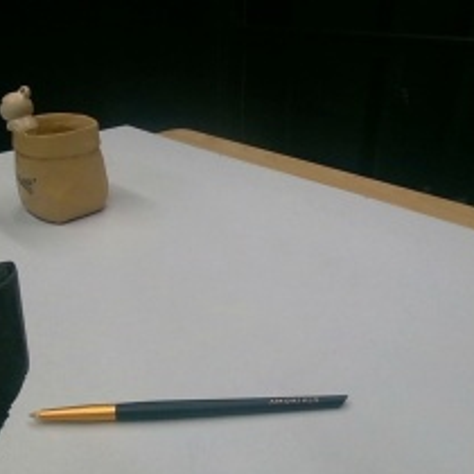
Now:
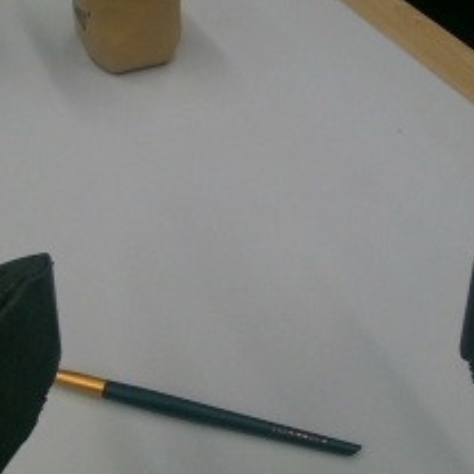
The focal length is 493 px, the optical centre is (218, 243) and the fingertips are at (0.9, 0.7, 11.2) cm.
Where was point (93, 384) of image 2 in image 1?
[105, 410]
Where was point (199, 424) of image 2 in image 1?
[203, 418]
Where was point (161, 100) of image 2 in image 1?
[104, 232]
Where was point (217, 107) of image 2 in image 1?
[153, 228]
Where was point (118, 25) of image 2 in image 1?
[59, 183]
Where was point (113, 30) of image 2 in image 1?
[56, 187]
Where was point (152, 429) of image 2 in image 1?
[165, 433]
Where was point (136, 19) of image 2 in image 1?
[73, 175]
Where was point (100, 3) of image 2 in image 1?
[43, 168]
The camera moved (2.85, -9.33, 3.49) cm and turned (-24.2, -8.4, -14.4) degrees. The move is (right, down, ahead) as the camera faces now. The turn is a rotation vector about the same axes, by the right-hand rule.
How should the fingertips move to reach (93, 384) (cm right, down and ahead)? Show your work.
In image 1: (105, 410)
Lens distortion: small
Without the rotation = (105, 410) rotated by (24.2, 8.4, 14.4) degrees = (172, 174)
Disparity in y = 174 − 384 = -210 px
Pixels from centre = 174 − 243 = -69 px
Depth = (focal length × move down − pixels from centre × move ahead) ÷ disparity = (493 × (-9.33) − (-69) × 3.49) ÷ (-210) = (-4599.69 − (-240.81)) ÷ (-210) = -4358.88 ÷ (-210) = 20.8 cm
Right of the camera = (x − centre x) × depth ÷ focal length = (93 − 218) × 20.8 ÷ 493 = -5.3 cm
Down from the camera = (y − centre y) × depth ÷ focal length = (384 − 243) × 20.8 ÷ 493 = 5.9 cm
From the fingertips = (right, down, depth) − fingertips = (-5.3, 5.9, 20.8) − (0.9, 0.7, 11.2) = (-6.2, 5.2, 9.6) cm
Would the fingertips close on that exact spot? no
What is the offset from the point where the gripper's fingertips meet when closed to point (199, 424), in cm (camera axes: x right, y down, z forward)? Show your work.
In image 1: (203, 418)
Lens distortion: small
Without the rotation = (203, 418) rotated by (24.2, 8.4, 14.4) degrees = (259, 205)
Disparity in y = 205 − 424 = -219 px
Pixels from centre = 205 − 243 = -38 px
Depth = (focal length × move down − pixels from centre × move ahead) ÷ disparity = (493 × (-9.33) − (-38) × 3.49) ÷ (-219) = (-4599.69 − (-132.62)) ÷ (-219) = -4467.07 ÷ (-219) = 20.4 cm
Right of the camera = (x − centre x) × depth ÷ focal length = (199 − 218) × 20.4 ÷ 493 = -0.8 cm
Down from the camera = (y − centre y) × depth ÷ focal length = (424 − 243) × 20.4 ÷ 493 = 7.5 cm
From the fingertips = (right, down, depth) − fingertips = (-0.8, 7.5, 20.4) − (0.9, 0.7, 11.2) = (-1.7, 6.8, 9.2) cm
Would the fingertips close on that exact spot? no
